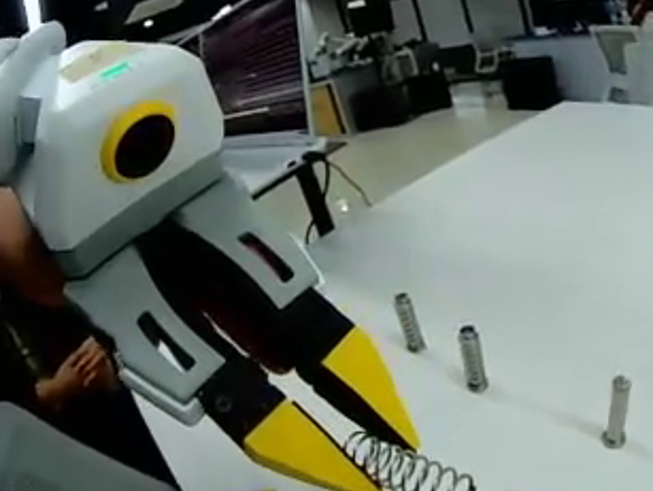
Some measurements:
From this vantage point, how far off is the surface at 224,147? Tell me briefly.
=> The distance from the camera to the surface at 224,147 is 81.8 cm.
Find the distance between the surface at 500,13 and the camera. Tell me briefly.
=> Relative to the camera, the surface at 500,13 sits at a depth of 497.3 cm.
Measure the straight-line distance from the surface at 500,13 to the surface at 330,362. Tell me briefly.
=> The surface at 500,13 and the surface at 330,362 sit about 612.0 cm from each other.
